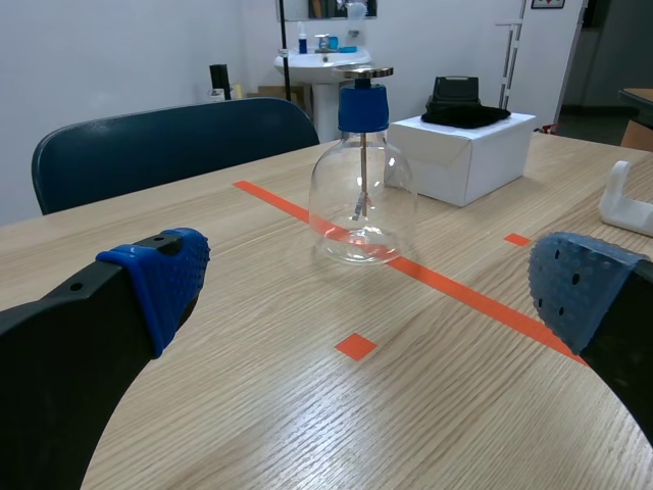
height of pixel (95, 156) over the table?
1.2in
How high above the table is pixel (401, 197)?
2.4in
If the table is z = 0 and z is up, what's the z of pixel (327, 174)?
3.1in
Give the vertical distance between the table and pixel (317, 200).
2.3in
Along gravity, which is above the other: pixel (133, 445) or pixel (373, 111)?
pixel (373, 111)
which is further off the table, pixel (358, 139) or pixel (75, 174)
pixel (358, 139)
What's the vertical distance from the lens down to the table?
7.4in
